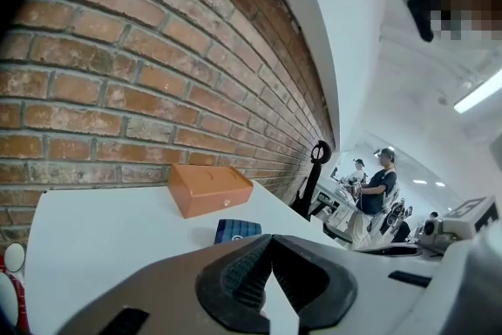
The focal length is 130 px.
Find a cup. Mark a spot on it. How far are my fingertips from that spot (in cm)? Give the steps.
Where the fingertips would meet: pixel (277, 233), depth ≈ 11.0 cm
Cup: pixel (236, 231), depth ≈ 24.6 cm
Forward = object depth - fingertip depth = 24.6 - 11.0 = 13.6 cm
Right of the fingertips ≈ -7.1 cm
Down from the fingertips ≈ 6.4 cm
Straight-line distance = sqrt(forward^2 + right^2 + down^2) = sqrt(13.6^2 + (-7.1)^2 + 6.4^2) = 16.6 cm
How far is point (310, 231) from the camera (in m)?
0.504
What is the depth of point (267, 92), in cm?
46.5
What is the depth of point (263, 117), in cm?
52.6
